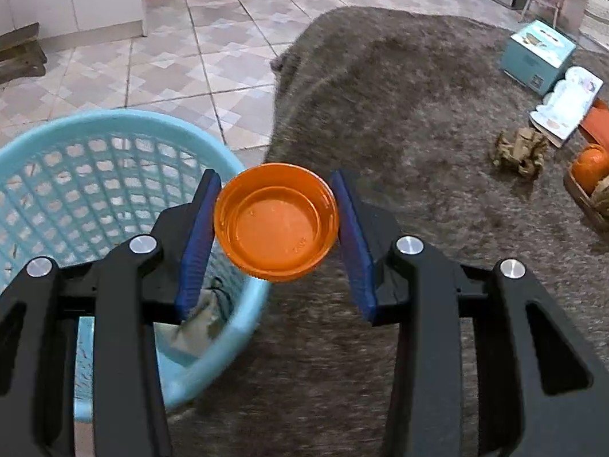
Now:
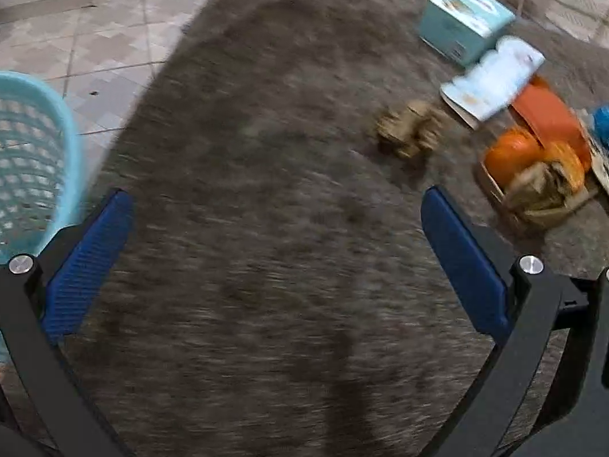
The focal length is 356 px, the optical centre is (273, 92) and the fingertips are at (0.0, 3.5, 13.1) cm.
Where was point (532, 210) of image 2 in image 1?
out of view
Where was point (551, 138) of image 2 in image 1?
out of view
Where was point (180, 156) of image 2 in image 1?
[355, 188]
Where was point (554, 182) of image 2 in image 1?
out of view
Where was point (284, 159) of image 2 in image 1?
[436, 183]
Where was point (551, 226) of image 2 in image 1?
out of view
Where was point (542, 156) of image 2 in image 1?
out of view
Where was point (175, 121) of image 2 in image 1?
[338, 156]
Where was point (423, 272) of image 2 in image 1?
[546, 260]
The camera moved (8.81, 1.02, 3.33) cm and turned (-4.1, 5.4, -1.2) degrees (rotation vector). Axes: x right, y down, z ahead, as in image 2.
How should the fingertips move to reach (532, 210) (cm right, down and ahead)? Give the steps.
Match in image 1: out of view, so can't triangulate
Estimated depth ≈ 15.7 cm
Right of the camera ≈ 15.1 cm
Down from the camera ≈ 6.8 cm
From the fingertips = (right, down, depth) - fingertips = (15.1, 6.8, 15.7) - (0.0, 3.5, 13.1) = (15.1, 3.3, 2.6) cm
Between the fingers? no
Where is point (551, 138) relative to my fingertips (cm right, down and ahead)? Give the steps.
Match in image 1: out of view, so can't triangulate
Estimated depth ≈ 23.1 cm
Right of the camera ≈ 23.7 cm
Down from the camera ≈ 3.9 cm
From the fingertips = (right, down, depth) - fingertips = (23.7, 3.9, 23.1) - (0.0, 3.5, 13.1) = (23.7, 0.4, 10.0) cm
Between the fingers? no
